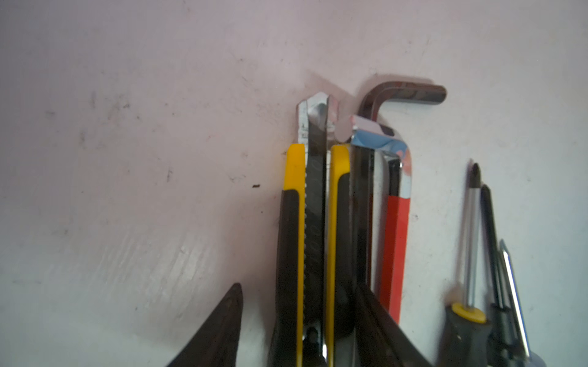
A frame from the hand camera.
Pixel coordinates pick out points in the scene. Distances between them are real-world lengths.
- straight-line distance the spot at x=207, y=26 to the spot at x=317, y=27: 5.0 cm
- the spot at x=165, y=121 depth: 8.9 cm
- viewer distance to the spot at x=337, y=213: 8.6 cm
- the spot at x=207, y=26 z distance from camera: 9.0 cm
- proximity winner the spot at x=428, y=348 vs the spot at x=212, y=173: the spot at x=212, y=173
